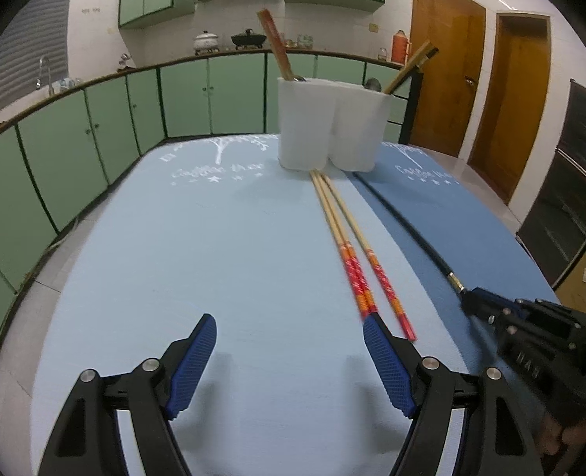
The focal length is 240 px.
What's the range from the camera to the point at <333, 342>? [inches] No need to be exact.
6
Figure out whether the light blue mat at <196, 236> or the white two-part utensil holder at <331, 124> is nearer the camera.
light blue mat
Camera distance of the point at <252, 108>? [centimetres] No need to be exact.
169
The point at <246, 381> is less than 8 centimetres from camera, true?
no
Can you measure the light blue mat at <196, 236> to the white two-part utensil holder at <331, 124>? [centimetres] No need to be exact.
21
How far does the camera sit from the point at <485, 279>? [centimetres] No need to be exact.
19
